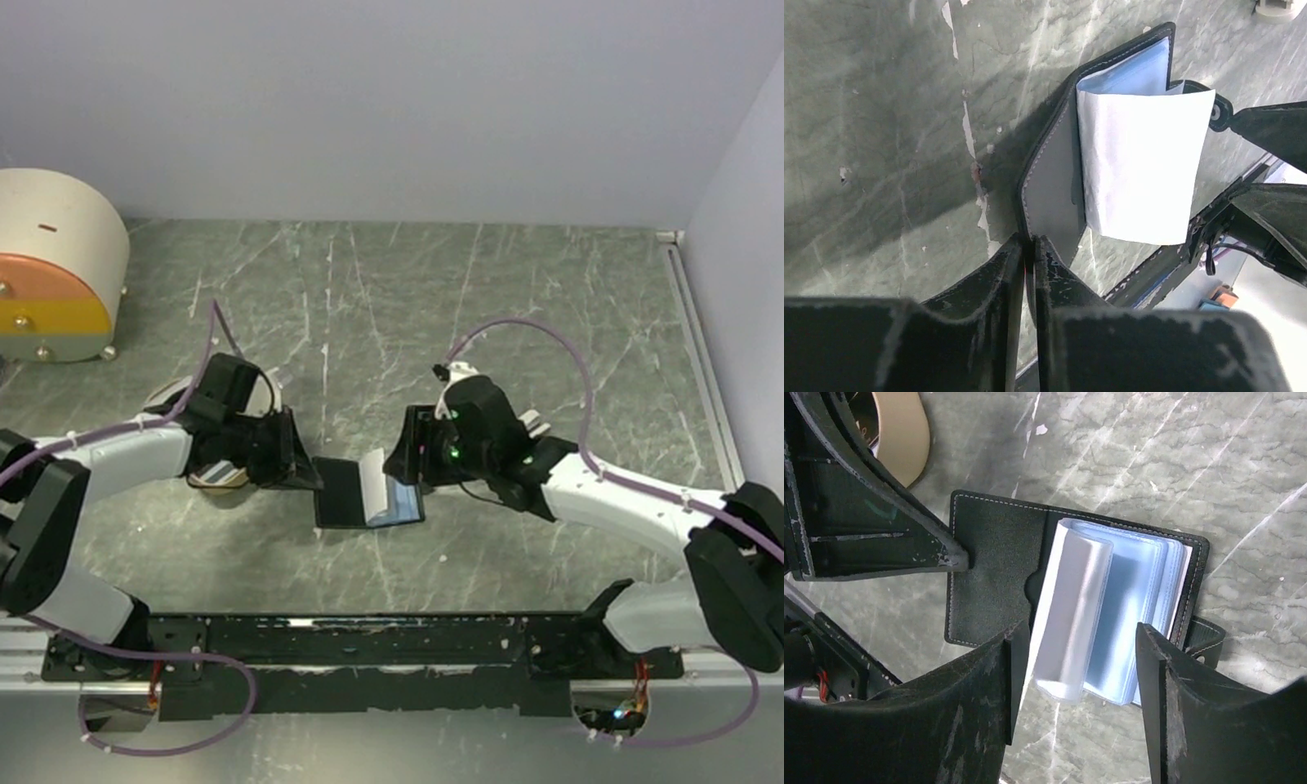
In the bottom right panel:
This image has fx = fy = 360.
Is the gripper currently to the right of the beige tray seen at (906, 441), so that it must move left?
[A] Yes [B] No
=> A
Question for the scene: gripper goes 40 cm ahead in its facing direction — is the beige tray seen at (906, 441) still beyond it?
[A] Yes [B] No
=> B
